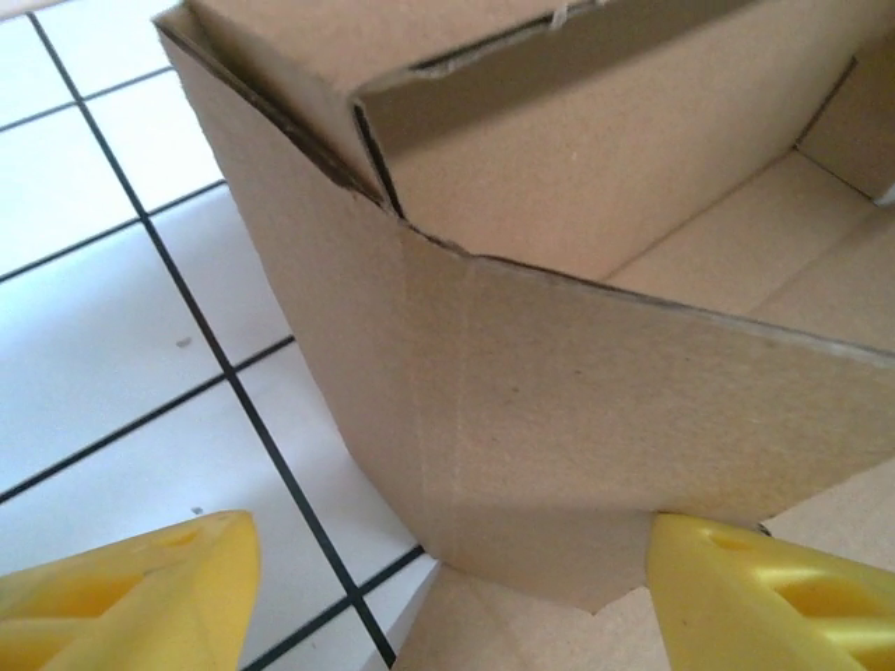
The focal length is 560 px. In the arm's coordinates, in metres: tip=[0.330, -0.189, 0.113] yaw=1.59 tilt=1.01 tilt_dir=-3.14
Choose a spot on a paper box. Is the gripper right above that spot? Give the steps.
Paper box: pixel (560, 406)
Going straight down, the gripper lands at: (443, 603)
Gap right in the image ≈ 0.013 m
Gap up in the image ≈ 0.012 m
Image right, in the arm's axes = (cos(yaw), sin(yaw)) = (cos(1.59), sin(1.59)) = (-0.019, 1.000)
Image up, in the arm's axes = (-sin(yaw), cos(yaw)) = (-1.000, -0.019)
Move = gap right · image right + gap up · image up = 0.013 · (-0.019, 1.000) + 0.012 · (-1.000, -0.019) = (-0.012, 0.013) m
Goal = tip + move = (0.330, -0.189) + (-0.012, 0.013) = (0.318, -0.176) m
Distance to move = √((-0.012)² + 0.013²) = 0.018 m
Lined up (within 0.02 m)? 0.018 < 0.02, so yes
